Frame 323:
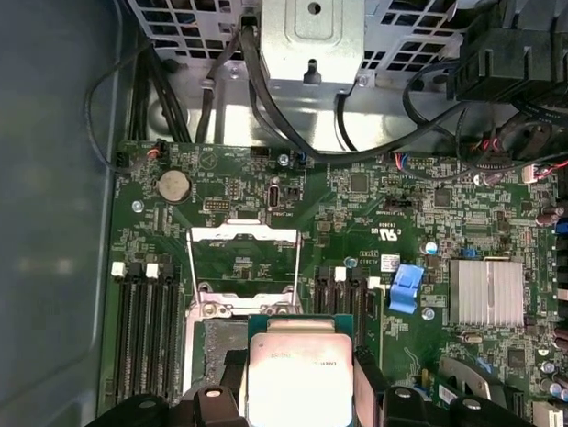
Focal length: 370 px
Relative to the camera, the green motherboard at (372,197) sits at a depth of 247 millimetres.
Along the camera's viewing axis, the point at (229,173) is 243 millimetres out.
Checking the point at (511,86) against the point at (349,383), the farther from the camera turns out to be the point at (511,86).
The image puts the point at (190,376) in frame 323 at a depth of 227 millimetres.
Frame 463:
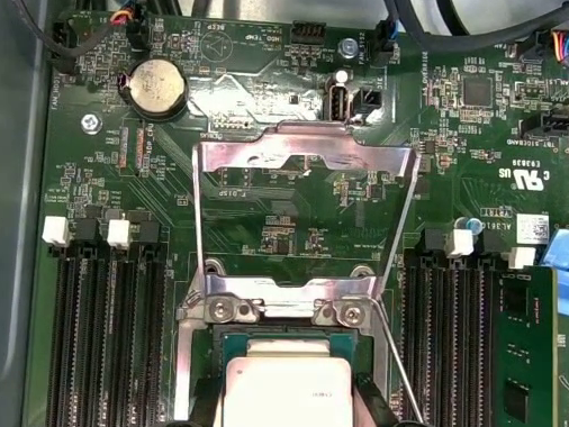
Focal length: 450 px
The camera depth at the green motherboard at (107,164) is 159 millimetres.
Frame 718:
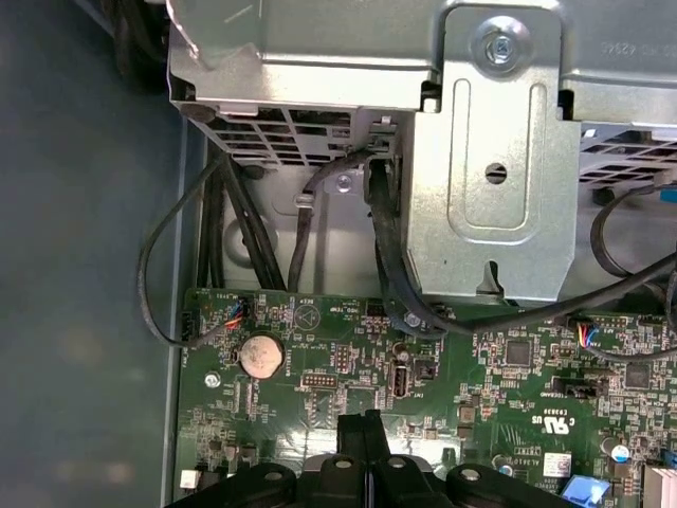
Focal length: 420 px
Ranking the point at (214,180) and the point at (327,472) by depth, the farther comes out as the point at (214,180).
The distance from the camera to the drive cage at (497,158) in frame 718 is 120 millimetres.
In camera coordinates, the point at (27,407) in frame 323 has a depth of 159 millimetres.
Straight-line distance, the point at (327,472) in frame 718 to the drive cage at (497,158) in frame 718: 96 millimetres.
